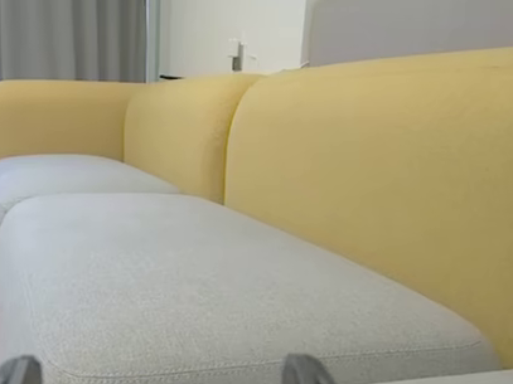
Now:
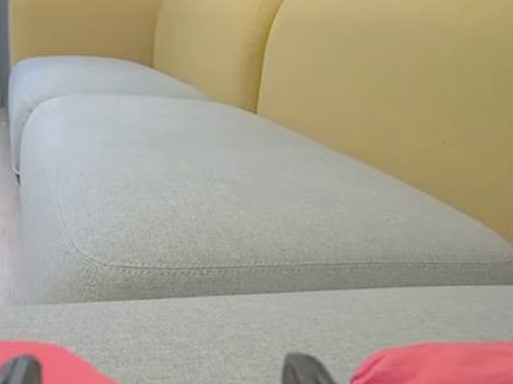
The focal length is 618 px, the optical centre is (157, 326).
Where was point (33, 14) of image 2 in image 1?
[7, 118]
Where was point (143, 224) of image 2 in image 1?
[113, 332]
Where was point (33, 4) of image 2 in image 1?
[6, 108]
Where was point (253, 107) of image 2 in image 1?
[221, 199]
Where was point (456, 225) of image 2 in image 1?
[420, 311]
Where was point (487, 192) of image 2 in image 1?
[447, 274]
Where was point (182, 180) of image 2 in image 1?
[150, 283]
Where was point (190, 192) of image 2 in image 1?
[159, 295]
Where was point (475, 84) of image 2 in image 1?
[426, 174]
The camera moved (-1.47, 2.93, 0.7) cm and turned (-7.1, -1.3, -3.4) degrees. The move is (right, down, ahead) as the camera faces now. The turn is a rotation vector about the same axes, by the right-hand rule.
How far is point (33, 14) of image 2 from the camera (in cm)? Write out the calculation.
In image 1: (7, 118)
Lens distortion: small
Without the rotation = (7, 118) rotated by (7.1, 1.3, 3.4) degrees = (30, 21)
Shift in y = 21 - 14 = 7 px, too small to triangulate
Depth ≈ 244.1 cm
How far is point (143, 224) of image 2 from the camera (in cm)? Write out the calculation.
In image 1: (113, 332)
Lens distortion: small
Without the rotation = (113, 332) rotated by (7.1, 1.3, 3.4) degrees = (129, 253)
Shift in y = 253 - 224 = 29 px
Pixels from centre = 253 - 326 = -73 px
Depth = (focal length × move down - pixels from centre × move ahead) / shift = (618 × 2.93 - (-73) × 0.7) / 29 = (1810.74 - (-51.1)) / 29 = 1861.84 / 29 = 64.2 cm
